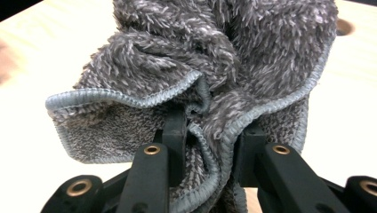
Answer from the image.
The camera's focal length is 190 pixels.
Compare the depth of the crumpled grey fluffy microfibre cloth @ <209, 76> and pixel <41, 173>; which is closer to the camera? The crumpled grey fluffy microfibre cloth @ <209, 76> is nearer the lens.
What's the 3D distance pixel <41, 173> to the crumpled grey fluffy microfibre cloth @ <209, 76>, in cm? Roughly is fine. My estimate is 22 cm.
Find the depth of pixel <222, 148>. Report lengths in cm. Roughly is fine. It's about 8 cm away.
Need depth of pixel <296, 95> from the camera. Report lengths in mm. Looks like 75 mm.
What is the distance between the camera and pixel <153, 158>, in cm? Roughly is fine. About 6 cm.
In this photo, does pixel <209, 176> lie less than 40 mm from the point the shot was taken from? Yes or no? No.
